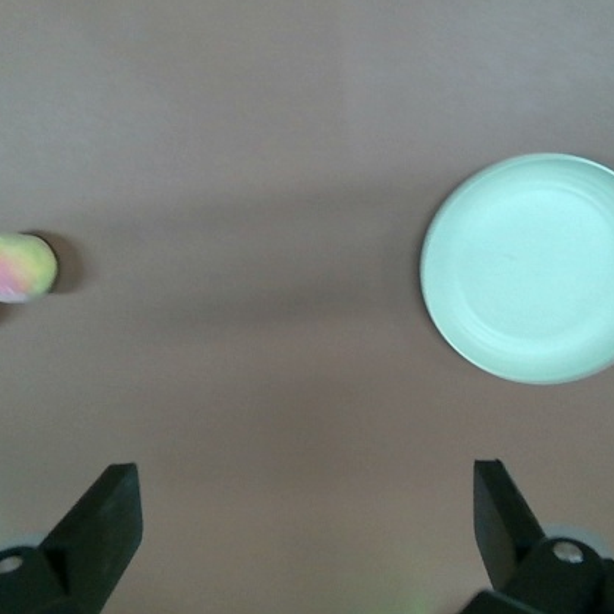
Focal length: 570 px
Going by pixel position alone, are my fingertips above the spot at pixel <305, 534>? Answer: yes
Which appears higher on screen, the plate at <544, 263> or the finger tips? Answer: the plate at <544, 263>
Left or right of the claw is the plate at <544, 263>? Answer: right
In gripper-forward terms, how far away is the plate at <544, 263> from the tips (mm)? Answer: approx. 396 millimetres
